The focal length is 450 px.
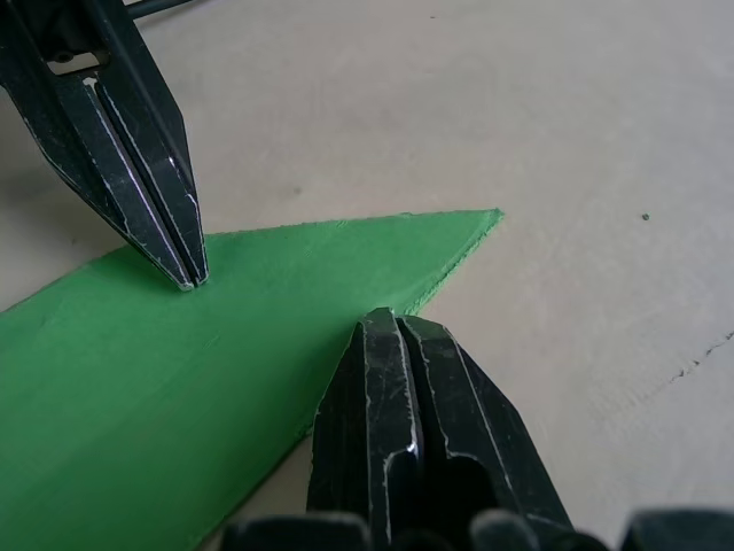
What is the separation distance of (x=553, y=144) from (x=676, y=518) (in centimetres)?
11.6

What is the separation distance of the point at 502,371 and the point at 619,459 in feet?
0.091

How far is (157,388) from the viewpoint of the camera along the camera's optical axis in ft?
0.321

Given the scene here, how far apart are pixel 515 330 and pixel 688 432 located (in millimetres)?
39

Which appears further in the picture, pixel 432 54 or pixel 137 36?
pixel 432 54

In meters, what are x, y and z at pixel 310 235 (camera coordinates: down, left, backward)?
(-0.010, 0.015, -0.119)

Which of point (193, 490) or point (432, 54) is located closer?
point (193, 490)

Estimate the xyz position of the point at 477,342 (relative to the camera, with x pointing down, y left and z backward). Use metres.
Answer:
(0.016, -0.025, -0.103)

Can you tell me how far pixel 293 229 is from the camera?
0.120 m

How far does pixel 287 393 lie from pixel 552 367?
58 millimetres

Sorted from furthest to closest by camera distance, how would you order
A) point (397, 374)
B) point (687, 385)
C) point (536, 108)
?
1. point (536, 108)
2. point (687, 385)
3. point (397, 374)

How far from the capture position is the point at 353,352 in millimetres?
75

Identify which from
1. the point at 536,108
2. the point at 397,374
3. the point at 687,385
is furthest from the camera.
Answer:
the point at 536,108

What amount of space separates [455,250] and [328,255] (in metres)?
0.033

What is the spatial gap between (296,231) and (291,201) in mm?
11

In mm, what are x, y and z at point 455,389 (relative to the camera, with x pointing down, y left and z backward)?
(17, -13, -67)

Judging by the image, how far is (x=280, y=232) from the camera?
0.120 metres

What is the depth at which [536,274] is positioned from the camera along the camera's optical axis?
0.366ft

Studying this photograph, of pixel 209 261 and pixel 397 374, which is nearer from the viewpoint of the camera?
pixel 397 374

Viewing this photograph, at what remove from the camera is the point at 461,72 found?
155 millimetres

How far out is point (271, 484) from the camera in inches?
3.37

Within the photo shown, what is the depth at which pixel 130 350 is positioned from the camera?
0.103 m

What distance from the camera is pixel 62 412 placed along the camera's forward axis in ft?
0.314
